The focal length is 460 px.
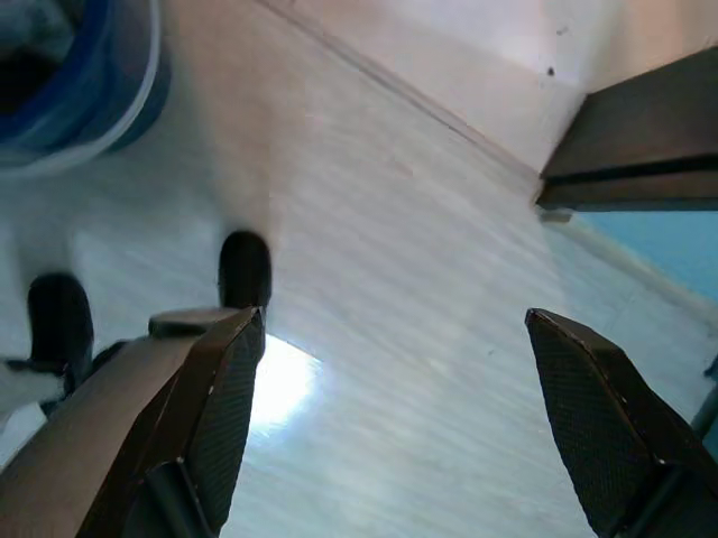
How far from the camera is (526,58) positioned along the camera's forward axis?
24.81 inches

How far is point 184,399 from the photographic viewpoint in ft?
0.248

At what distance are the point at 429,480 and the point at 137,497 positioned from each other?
71.6 centimetres

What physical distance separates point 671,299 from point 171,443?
2.708 ft

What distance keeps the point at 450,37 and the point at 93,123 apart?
0.458 metres

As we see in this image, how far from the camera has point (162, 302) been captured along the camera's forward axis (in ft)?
1.957

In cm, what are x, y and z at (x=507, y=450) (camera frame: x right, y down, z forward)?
(23.0, 29.0, 70.4)

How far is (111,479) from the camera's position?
0.067m

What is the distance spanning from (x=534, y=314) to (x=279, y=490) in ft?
2.136

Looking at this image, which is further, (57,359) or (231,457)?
(57,359)

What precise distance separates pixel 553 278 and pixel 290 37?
1.637ft

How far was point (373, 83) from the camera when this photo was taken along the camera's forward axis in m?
0.596

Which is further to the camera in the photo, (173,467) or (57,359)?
(57,359)

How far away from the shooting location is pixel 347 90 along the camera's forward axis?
0.590m

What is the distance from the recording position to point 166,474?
0.066 m

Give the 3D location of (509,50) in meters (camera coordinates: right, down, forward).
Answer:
(0.207, -0.295, 0.625)

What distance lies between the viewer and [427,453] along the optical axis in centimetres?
69.3

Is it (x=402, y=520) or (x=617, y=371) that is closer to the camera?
(x=617, y=371)

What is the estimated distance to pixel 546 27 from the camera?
0.632m

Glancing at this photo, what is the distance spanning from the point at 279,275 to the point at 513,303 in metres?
0.343

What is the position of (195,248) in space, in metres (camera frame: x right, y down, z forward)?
(-0.217, -0.021, 0.599)
